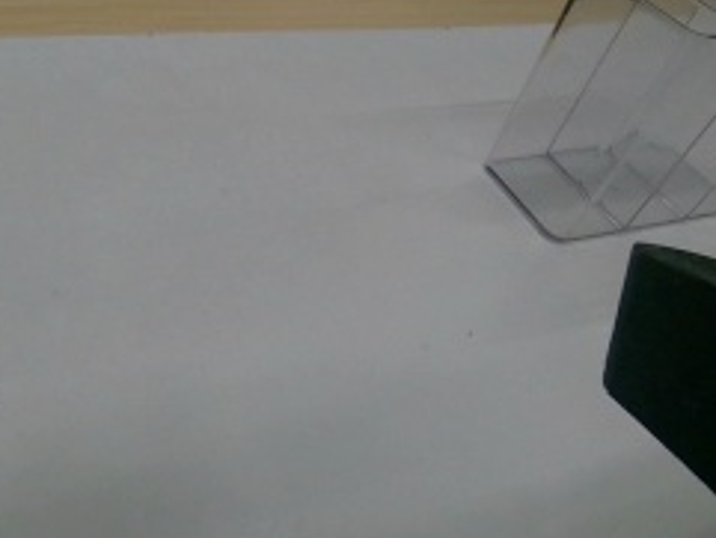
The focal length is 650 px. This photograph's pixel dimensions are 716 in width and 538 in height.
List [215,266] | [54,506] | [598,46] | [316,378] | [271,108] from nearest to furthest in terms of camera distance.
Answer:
[54,506] < [316,378] < [215,266] < [598,46] < [271,108]

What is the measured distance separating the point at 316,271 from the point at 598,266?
13.2 cm

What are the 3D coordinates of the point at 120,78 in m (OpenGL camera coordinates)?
(-0.120, 0.096, -0.308)

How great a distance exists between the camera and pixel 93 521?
165 mm

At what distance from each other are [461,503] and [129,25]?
333mm

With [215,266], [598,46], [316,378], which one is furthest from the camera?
[598,46]

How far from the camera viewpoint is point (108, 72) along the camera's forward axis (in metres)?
0.310

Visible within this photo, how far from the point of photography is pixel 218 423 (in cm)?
19.6

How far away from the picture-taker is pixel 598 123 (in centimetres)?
27.6

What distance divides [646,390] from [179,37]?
32.6cm

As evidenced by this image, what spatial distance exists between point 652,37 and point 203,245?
180 mm

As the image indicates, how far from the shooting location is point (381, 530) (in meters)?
0.190

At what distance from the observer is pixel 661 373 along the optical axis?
0.095 meters

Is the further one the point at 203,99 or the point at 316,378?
the point at 203,99

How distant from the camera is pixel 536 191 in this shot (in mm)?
310

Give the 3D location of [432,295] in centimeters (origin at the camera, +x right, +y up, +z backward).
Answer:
(2.8, -1.0, -26.3)

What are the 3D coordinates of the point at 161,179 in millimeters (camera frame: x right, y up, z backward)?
(-84, 38, -266)

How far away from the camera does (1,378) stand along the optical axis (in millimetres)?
183

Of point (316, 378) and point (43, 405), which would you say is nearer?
point (43, 405)

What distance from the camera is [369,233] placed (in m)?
0.278

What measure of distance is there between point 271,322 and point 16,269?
0.093m

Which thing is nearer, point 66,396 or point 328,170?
point 66,396

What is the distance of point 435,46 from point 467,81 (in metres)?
0.042
